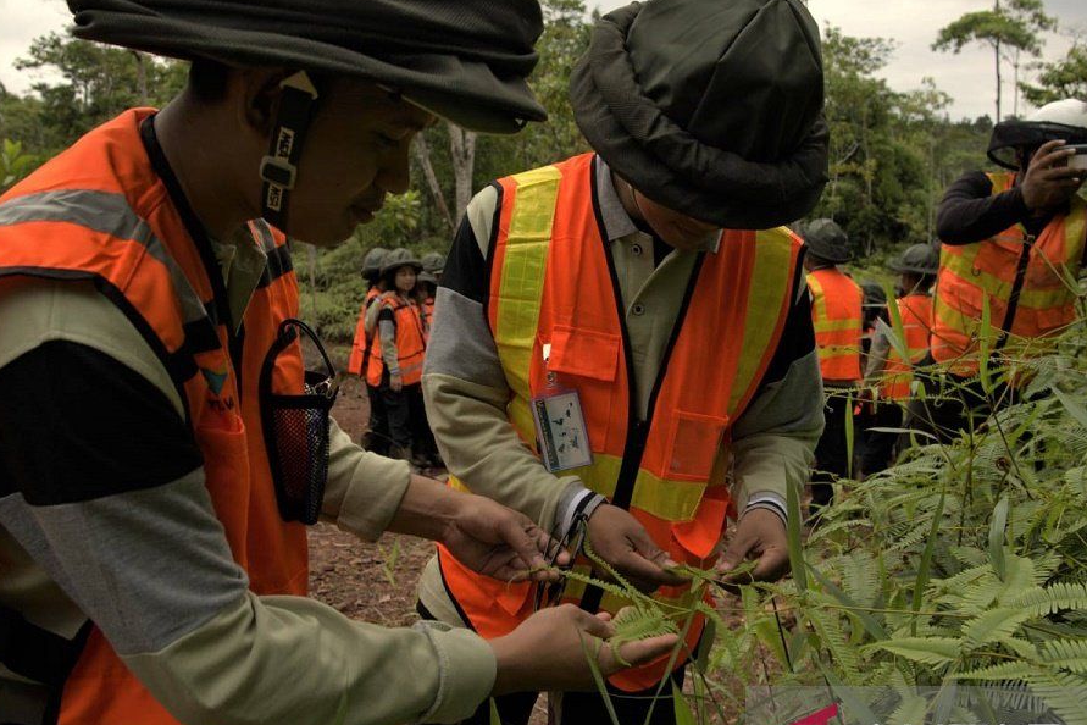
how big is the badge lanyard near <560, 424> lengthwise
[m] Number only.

0.16

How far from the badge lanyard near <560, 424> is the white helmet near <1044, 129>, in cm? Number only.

138

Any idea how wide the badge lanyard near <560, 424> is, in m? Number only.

0.06

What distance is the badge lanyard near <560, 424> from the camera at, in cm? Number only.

149

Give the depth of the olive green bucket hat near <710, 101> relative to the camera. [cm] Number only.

132

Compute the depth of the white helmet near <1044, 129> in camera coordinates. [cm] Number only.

232

